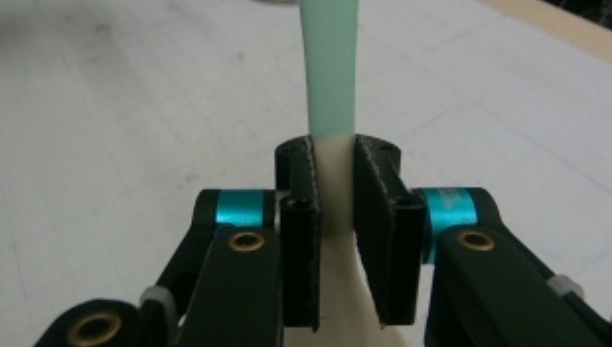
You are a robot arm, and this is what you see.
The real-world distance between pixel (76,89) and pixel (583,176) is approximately 386 millimetres.
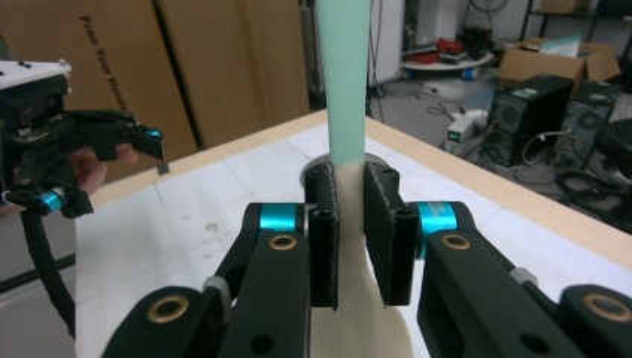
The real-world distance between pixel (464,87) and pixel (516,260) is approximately 2593 millimetres.
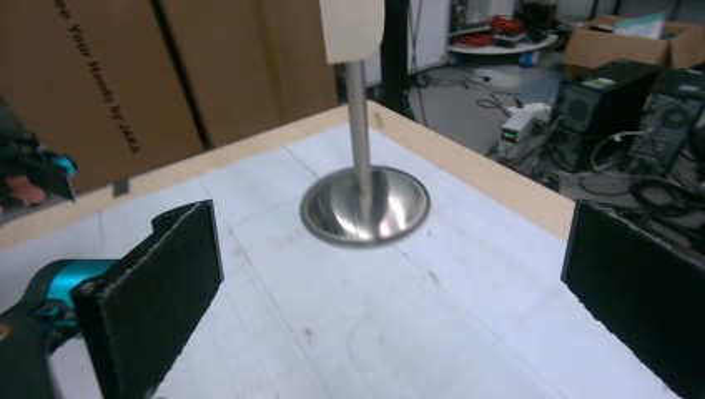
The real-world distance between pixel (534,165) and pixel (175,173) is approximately 1455 millimetres.
